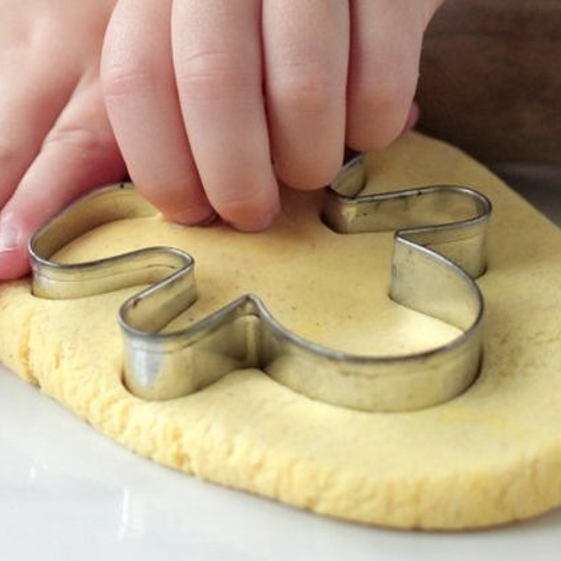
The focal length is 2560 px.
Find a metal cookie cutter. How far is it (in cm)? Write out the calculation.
Location: (249, 321)
Edges: (34, 289), (482, 302)
Apparent span = sqrt((482 - 34)**2 + (302 - 289)**2) = 448 px
True span ~ 7.5 cm
Depth = focal length * true span / apparent span = 2560 * 7.5 / 448 = 42.9 cm
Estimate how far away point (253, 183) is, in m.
0.45
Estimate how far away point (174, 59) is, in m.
0.45
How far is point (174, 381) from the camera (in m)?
0.42
